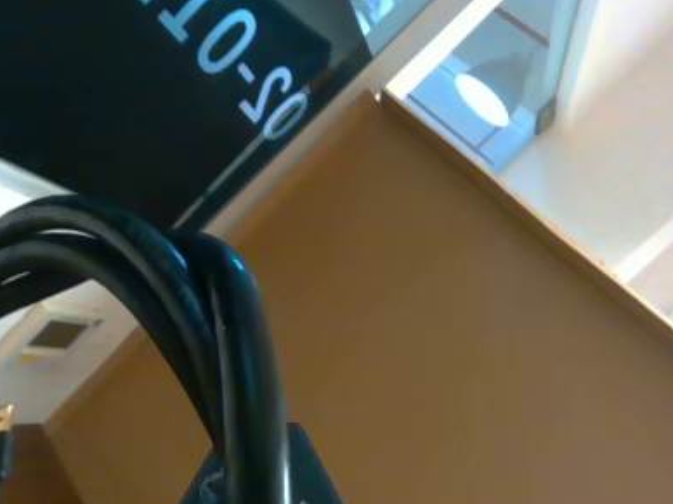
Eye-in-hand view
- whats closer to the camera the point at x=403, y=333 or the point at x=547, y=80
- The point at x=403, y=333
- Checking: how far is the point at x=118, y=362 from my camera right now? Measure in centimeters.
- Around 91.5 cm
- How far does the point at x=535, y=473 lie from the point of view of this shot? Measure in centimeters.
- Around 70.1 cm
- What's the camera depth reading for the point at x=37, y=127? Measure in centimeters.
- Around 57.3 cm
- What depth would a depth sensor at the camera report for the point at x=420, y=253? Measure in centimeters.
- Around 81.0 cm
